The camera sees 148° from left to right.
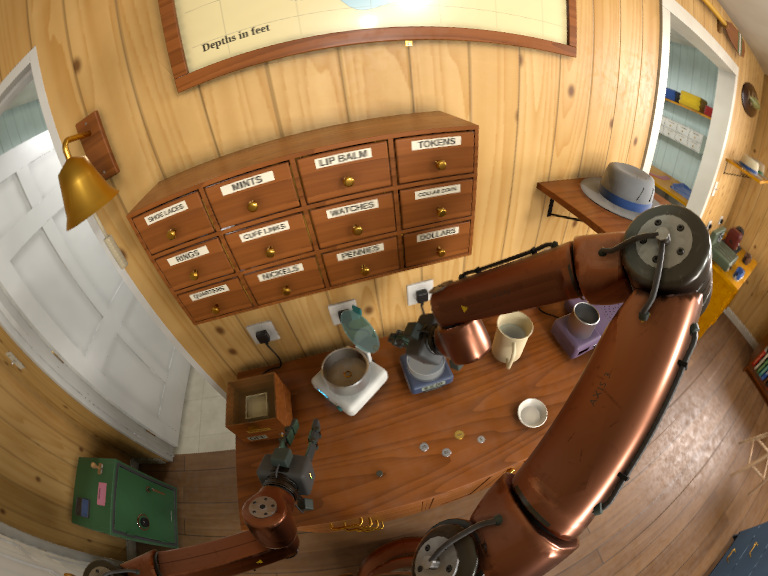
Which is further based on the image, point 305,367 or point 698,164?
point 698,164

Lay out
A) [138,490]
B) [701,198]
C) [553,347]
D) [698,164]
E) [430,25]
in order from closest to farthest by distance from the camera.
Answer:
1. [430,25]
2. [553,347]
3. [138,490]
4. [701,198]
5. [698,164]

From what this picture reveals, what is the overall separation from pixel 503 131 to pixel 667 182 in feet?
9.41

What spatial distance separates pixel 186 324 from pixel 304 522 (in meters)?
0.65

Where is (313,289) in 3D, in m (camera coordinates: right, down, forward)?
(-0.142, 0.003, 0.589)

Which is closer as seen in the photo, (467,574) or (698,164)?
(467,574)

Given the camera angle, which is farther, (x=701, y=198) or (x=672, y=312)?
(x=701, y=198)

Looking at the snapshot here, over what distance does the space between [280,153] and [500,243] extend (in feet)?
2.29

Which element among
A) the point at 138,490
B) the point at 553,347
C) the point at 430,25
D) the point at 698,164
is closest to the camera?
the point at 430,25

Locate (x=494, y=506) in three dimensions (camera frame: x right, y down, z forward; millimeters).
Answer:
(101, 200, 208)

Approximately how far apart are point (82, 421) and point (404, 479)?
5.964ft

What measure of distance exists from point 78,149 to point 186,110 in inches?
11.95

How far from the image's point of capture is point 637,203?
1.919ft

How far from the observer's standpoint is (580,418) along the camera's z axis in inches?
7.84

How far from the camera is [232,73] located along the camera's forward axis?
411mm

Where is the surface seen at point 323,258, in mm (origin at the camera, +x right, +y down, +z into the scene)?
(-113, -55, 548)

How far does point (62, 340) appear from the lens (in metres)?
0.80

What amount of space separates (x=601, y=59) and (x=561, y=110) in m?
0.24

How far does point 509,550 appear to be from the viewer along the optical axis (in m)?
0.16

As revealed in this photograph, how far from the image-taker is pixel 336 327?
927 mm

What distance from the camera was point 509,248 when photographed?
2.946 ft

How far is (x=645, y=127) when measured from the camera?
0.68 metres

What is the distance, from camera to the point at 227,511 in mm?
1200
